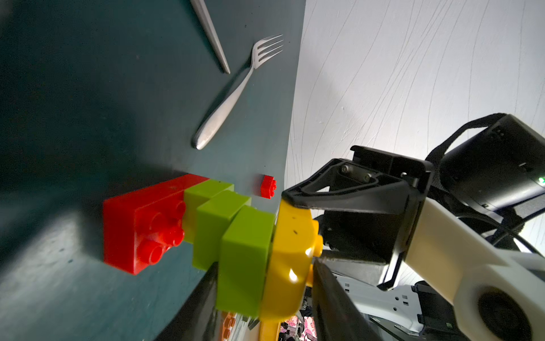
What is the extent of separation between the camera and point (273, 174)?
488 millimetres

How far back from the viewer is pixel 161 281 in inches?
5.43

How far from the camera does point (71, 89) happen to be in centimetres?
7.0

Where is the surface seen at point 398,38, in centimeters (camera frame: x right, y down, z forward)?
(35.4, -32.2, 52.1)

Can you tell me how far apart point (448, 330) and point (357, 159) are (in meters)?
0.389

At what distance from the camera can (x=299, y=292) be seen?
0.082m

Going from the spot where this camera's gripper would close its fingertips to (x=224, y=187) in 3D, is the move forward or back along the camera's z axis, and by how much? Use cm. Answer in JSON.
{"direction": "forward", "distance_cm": 3.3}

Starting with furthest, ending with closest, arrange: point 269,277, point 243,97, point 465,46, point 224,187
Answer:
1. point 465,46
2. point 243,97
3. point 224,187
4. point 269,277

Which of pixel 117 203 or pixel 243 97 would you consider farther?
pixel 243 97

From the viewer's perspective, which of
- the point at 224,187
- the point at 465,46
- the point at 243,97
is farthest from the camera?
the point at 465,46

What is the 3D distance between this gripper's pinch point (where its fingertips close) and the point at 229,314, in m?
0.204

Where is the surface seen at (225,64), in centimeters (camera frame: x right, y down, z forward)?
(-3.7, -8.1, 16.4)

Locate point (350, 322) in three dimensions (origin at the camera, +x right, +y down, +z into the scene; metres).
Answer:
(0.027, 0.048, 0.063)

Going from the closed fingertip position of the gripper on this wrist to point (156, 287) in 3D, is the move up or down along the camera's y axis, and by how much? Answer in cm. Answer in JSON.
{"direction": "down", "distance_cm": 3.0}

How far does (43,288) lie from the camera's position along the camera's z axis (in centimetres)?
7.2

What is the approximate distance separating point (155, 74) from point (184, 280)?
15.5 centimetres

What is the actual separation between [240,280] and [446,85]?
713 mm

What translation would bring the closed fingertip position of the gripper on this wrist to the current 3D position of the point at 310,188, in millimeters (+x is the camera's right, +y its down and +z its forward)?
(30, -34, 46)

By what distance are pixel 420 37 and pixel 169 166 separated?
687 mm

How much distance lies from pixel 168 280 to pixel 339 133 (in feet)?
1.942

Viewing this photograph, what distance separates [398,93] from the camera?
554 mm

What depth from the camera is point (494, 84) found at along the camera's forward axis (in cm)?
49.9

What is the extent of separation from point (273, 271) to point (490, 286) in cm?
11.5

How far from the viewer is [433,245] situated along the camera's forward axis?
12.8cm

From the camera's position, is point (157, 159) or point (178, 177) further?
point (178, 177)

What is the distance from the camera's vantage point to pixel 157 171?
0.117m

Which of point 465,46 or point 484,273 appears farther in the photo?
point 465,46
